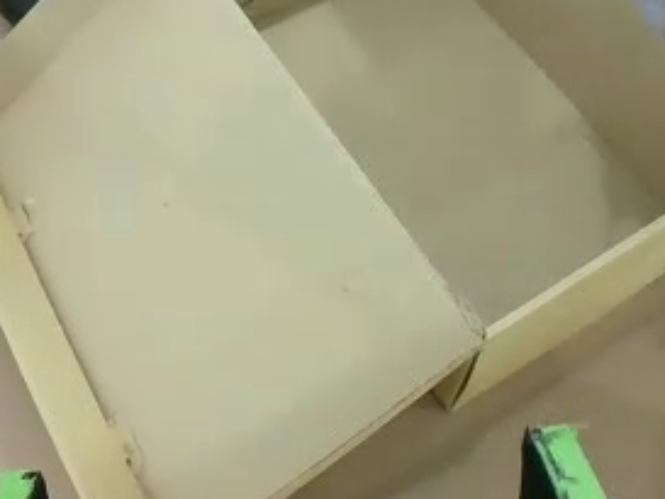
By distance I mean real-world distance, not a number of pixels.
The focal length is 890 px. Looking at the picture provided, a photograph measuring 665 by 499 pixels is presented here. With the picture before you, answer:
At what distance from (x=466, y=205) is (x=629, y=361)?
0.451ft

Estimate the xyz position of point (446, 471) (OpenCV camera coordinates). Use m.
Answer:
(0.063, 0.121, 0.473)

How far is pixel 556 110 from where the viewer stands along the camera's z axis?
1.844 ft

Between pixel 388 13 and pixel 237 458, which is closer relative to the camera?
pixel 237 458

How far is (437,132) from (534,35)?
0.095 m

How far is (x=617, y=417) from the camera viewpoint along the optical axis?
472 mm

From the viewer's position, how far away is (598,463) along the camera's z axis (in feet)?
1.515

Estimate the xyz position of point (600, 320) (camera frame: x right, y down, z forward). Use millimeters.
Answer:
(155, 42, 499)

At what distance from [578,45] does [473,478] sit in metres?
0.273

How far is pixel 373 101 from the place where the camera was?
1.915 feet

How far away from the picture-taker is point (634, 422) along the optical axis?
1.542ft

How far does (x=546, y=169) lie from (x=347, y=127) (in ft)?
0.433

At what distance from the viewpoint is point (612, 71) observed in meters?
0.520

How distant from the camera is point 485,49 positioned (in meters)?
0.591

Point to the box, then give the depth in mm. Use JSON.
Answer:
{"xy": [488, 96], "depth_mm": 573}

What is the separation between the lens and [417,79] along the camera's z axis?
0.587m
